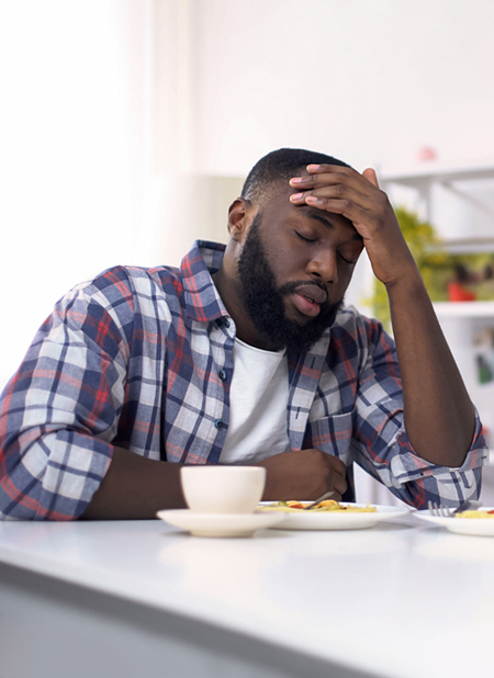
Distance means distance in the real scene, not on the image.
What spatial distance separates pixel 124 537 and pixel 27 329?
1976 mm

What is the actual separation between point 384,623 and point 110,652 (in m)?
0.20

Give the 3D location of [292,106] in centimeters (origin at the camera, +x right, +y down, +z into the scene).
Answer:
(21, -105, 338)

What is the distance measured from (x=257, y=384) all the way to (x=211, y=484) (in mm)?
575

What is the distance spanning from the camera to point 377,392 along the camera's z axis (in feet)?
4.38

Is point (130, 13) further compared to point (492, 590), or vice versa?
point (130, 13)

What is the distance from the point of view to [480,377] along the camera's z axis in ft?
9.33

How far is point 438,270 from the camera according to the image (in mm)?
2812

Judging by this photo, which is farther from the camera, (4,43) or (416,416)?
(4,43)

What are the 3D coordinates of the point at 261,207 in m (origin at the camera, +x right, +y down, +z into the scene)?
(0.03, -0.23, 1.31)

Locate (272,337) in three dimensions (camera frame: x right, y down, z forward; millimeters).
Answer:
(43, -3, 1257)

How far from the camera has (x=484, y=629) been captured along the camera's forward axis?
366 mm

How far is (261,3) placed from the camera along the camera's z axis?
137 inches

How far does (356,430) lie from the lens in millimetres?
1366

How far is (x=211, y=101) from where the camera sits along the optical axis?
3.55 meters

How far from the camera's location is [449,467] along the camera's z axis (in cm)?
114

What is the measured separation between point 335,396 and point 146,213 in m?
0.93

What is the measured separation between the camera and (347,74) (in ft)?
10.7

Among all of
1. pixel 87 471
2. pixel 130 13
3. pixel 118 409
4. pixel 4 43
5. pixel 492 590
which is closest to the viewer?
pixel 492 590

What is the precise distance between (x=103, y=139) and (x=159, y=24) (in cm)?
78

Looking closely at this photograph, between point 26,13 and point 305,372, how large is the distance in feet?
6.62

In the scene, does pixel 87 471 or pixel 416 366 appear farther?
pixel 416 366

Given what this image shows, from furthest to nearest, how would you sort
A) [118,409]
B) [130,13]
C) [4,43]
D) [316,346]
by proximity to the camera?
[130,13], [4,43], [316,346], [118,409]
